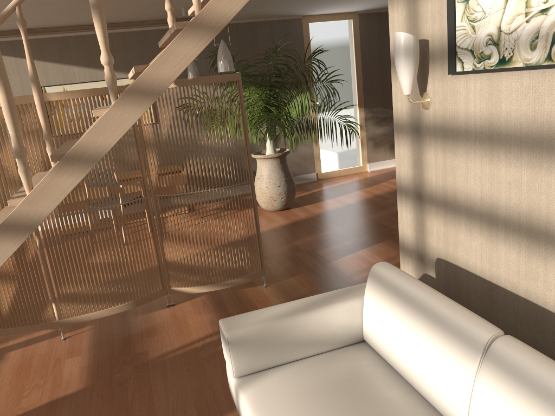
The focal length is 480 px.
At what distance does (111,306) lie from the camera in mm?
3401

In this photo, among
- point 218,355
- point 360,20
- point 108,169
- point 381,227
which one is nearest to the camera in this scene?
point 218,355

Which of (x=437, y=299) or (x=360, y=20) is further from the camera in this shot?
(x=360, y=20)

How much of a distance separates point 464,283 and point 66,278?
251cm

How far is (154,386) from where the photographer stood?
8.78ft

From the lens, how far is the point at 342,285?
3.67m

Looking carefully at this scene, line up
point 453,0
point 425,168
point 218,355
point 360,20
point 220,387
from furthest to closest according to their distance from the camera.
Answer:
point 360,20 > point 218,355 > point 220,387 > point 425,168 > point 453,0

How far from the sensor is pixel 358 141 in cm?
756

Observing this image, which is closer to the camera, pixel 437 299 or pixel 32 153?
pixel 437 299

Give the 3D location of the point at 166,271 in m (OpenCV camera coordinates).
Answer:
(-0.83, 0.48, 3.59)

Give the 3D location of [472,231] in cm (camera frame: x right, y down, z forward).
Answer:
(85, 10, 209)

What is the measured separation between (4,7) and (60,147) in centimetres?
287

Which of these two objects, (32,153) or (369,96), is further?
(369,96)

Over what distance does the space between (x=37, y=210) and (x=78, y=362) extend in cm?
135

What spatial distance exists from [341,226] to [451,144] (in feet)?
9.83

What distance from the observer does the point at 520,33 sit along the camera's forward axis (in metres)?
1.65

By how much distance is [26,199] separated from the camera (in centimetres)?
206

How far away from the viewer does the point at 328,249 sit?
446 cm

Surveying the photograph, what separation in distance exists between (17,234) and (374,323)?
1583mm

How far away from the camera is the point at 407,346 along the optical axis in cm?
181

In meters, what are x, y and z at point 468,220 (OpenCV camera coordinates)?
(0.84, 0.06, 2.11)

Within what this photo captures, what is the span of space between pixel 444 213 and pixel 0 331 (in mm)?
2947

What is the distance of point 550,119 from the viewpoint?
1613 millimetres
